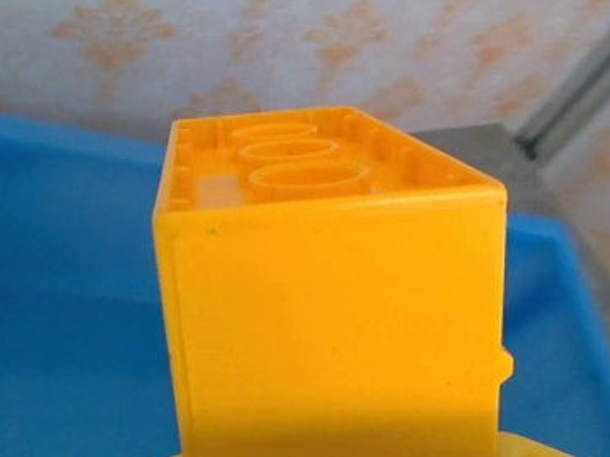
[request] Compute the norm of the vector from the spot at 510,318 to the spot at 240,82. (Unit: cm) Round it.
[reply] Estimated: 21 centimetres.
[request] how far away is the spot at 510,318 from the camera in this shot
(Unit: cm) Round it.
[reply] About 37 centimetres.
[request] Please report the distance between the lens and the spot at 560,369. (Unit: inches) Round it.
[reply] It's 13 inches away.
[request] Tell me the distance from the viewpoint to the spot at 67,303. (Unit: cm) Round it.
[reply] 34 centimetres.
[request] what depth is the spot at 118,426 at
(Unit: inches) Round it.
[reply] Approximately 13 inches.
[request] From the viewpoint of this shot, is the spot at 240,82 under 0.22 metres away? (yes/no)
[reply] no
